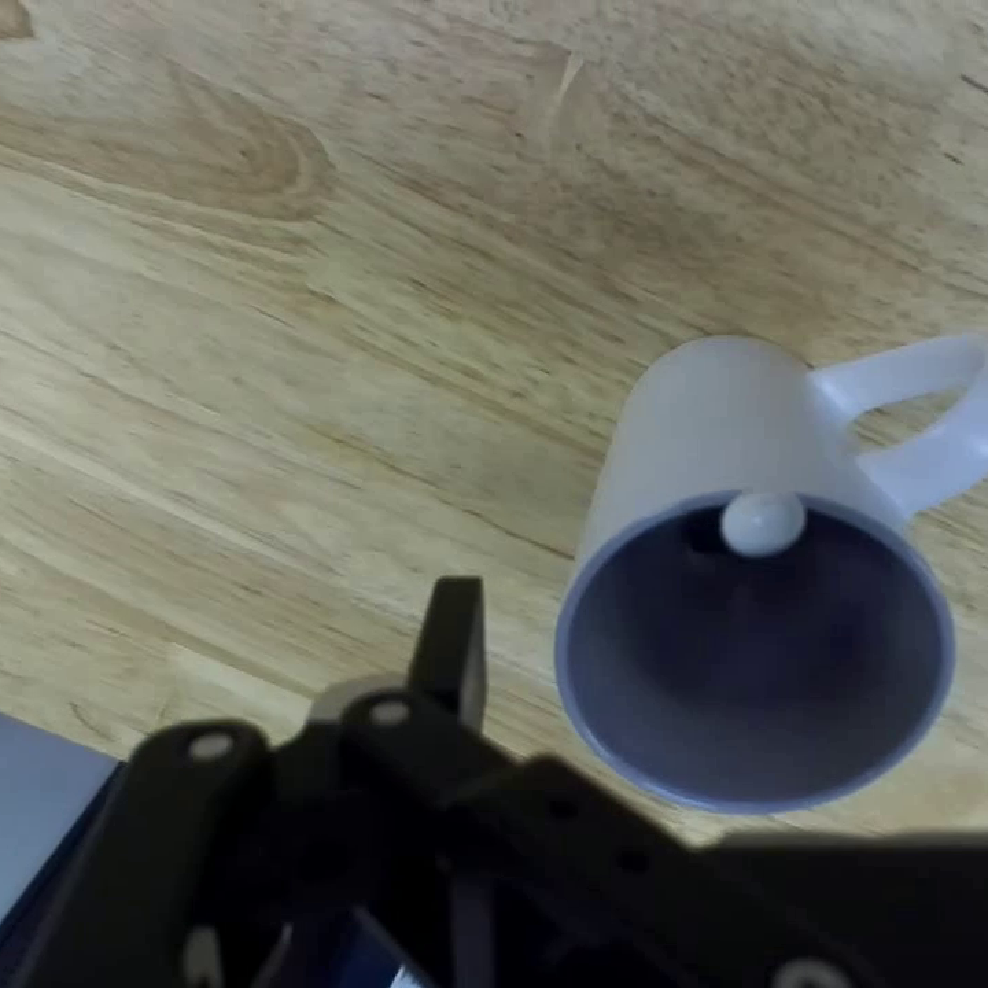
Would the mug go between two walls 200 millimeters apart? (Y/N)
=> Y
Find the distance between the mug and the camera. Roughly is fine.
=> roughly 274 millimeters
